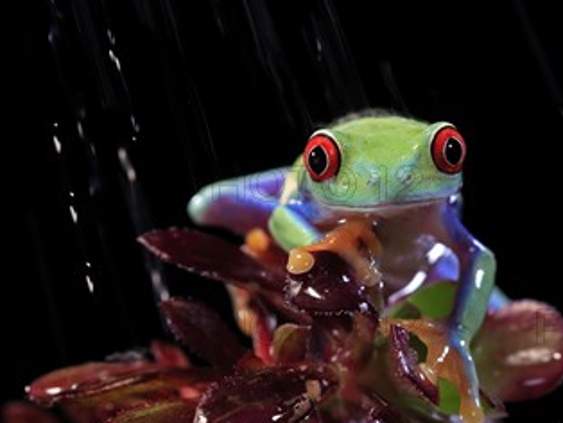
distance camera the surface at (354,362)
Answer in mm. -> 195
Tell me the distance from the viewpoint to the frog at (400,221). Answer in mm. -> 209
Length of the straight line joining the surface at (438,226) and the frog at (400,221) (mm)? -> 6
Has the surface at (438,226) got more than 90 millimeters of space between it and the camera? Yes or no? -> yes
